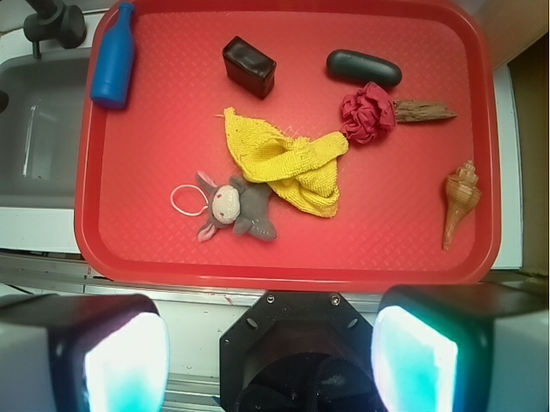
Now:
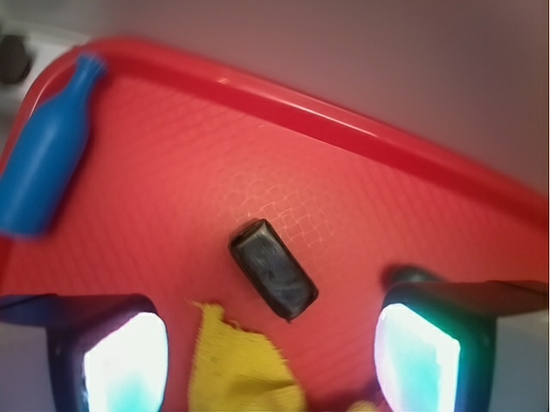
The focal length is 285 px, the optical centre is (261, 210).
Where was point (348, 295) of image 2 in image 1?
[308, 89]
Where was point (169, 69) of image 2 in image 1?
[168, 0]
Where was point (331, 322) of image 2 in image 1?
[302, 107]
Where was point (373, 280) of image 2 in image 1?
[321, 77]
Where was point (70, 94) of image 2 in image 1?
[120, 25]
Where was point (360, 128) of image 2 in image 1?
out of view
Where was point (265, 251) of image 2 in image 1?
[241, 51]
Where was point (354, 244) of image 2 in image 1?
[302, 60]
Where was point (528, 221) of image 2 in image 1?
[420, 19]
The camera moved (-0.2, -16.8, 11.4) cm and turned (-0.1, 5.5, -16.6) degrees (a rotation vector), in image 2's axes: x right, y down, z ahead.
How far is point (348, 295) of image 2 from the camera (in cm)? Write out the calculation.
Match in image 1: (308, 89)
Lens distortion: small
Corrected for the turn = (308, 89) rotated by (0.1, -5.5, 16.6) degrees = (313, 105)
Shift in y = 105 - 295 = -190 px
Pixels from centre = 105 - 210 = -105 px
Depth = (focal length * move down - pixels from centre * move ahead) / shift = (285 * (-16.8) - (-105) * 11.4) / (-190) = (-4788 - (-1197)) / (-190) = -3591 / (-190) = 18.9 cm
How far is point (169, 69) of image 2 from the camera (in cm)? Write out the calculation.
Match in image 1: (168, 0)
Lens distortion: too large to triangulate
Depth: about 17.6 cm
